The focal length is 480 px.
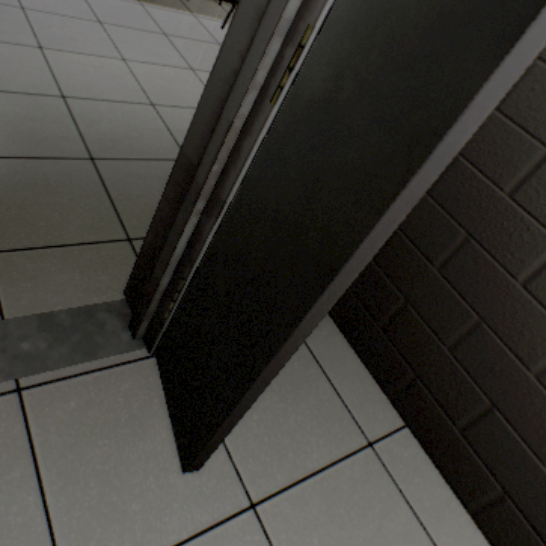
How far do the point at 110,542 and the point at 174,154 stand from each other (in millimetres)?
1689

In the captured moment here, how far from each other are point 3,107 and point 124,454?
1.62 metres

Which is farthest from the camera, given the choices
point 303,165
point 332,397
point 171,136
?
point 171,136

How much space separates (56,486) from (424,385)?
119cm

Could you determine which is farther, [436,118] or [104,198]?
[104,198]

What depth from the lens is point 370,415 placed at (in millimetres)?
1818

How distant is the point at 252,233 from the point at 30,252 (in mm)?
946

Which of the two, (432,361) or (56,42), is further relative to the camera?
(56,42)

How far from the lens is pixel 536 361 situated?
1.49 meters

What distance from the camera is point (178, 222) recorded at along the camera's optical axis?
4.12 feet

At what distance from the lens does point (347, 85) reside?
2.65 ft

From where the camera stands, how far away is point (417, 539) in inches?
62.5

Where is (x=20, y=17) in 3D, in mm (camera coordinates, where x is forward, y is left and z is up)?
(2603, 1521, 1539)

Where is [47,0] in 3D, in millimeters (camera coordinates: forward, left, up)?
(2898, 1511, 1824)

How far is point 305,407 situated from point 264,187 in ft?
3.07

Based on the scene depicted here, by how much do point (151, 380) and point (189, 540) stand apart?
430mm

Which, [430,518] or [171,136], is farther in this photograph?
[171,136]

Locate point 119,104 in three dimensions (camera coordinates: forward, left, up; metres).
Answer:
(2.44, 0.83, 0.91)

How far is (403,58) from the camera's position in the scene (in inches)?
27.8

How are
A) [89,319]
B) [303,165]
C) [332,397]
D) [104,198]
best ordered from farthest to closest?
[104,198], [332,397], [89,319], [303,165]

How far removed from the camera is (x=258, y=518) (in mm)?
1400

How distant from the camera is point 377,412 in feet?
6.05

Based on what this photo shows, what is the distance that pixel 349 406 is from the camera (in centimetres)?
180
